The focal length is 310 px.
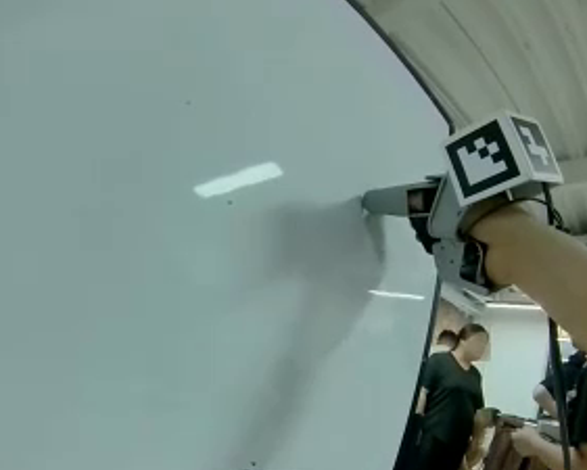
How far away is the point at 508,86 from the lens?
1783mm

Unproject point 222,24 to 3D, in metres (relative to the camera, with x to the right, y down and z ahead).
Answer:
(-0.066, -0.216, 0.300)

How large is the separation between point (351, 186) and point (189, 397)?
0.302 m

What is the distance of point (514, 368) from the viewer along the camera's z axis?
12.952ft

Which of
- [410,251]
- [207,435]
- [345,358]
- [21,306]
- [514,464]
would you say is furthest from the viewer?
[514,464]

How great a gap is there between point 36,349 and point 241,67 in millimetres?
305

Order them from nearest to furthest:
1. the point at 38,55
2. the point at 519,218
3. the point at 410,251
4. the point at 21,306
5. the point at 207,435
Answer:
the point at 21,306 < the point at 38,55 < the point at 207,435 < the point at 519,218 < the point at 410,251

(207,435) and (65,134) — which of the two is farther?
(207,435)

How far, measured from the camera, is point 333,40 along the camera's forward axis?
41.5 cm

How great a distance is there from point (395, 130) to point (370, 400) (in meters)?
0.401

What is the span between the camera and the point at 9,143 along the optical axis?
0.557 feet

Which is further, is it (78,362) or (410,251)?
(410,251)

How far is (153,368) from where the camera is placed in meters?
0.214

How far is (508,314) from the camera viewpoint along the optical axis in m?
4.382

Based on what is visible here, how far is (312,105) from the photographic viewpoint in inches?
14.50

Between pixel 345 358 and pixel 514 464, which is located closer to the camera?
pixel 345 358

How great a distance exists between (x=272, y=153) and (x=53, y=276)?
226 millimetres

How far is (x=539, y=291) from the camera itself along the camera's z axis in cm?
24.3

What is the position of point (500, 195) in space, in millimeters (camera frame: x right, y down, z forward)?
(189, -43, 274)

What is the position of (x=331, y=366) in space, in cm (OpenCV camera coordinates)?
(4.6, 15.1, 34.4)

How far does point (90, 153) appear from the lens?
0.208 m

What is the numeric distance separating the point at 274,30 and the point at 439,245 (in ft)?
0.968

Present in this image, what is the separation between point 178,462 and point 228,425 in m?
0.058
